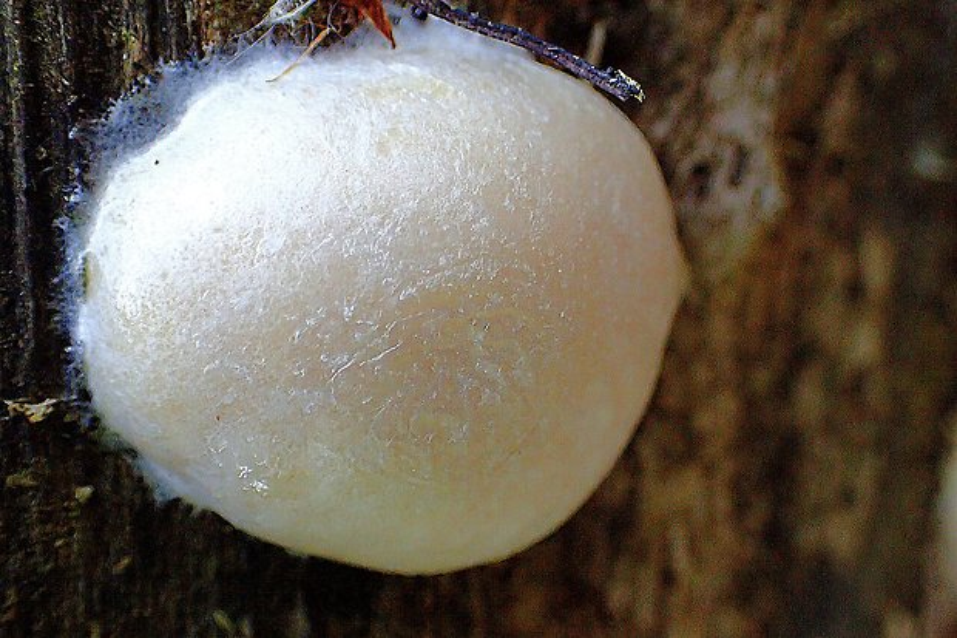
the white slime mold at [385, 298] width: 48 mm
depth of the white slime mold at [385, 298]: 107 mm
